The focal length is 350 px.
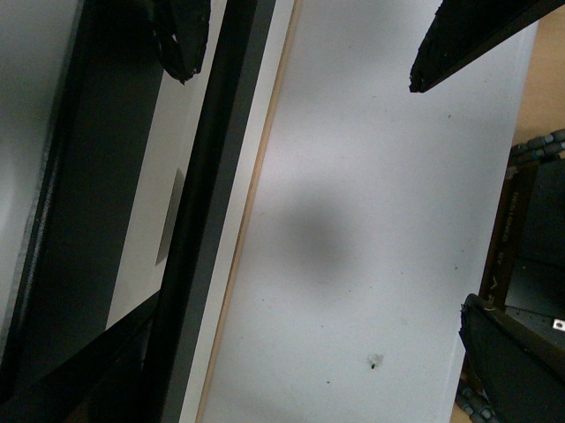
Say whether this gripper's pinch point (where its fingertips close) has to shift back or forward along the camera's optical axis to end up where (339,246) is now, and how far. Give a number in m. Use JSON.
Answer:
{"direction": "forward", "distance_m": 0.129}

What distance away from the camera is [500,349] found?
0.08 metres

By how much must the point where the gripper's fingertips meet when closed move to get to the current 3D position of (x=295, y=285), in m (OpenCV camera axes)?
(0.000, 0.025, 0.135)

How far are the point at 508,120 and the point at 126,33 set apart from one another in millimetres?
219

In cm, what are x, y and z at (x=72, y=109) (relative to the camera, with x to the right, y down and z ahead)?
(-4.7, -2.4, 7.8)

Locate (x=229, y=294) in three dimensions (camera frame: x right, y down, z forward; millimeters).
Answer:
(-36, 54, 243)

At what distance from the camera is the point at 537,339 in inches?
3.08

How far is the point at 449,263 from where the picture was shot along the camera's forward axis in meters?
0.22

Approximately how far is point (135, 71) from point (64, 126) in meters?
0.03

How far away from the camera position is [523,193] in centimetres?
75.7

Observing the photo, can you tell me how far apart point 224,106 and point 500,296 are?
2.805 ft

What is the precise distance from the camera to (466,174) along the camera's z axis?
21.7 cm

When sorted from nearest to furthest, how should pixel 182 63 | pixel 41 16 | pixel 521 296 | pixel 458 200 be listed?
pixel 41 16 → pixel 182 63 → pixel 458 200 → pixel 521 296

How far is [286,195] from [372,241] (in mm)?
64

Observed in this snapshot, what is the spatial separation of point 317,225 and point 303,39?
0.13m

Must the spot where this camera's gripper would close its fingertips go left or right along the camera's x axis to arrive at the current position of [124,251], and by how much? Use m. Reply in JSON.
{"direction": "left", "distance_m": 0.061}

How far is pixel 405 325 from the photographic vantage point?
22.2 cm

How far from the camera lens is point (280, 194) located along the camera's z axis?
0.783 ft

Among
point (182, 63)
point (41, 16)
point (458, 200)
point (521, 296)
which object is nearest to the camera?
point (41, 16)

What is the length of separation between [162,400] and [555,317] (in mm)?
863

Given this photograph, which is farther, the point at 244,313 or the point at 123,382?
the point at 244,313

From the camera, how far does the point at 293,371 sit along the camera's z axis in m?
0.23

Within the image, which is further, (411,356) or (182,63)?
(411,356)

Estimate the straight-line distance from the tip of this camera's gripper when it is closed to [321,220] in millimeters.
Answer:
134

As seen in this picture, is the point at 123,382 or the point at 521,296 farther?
the point at 521,296

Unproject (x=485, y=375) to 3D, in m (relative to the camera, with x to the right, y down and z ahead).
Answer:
(0.052, 0.041, 0.089)

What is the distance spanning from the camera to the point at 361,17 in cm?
23.0
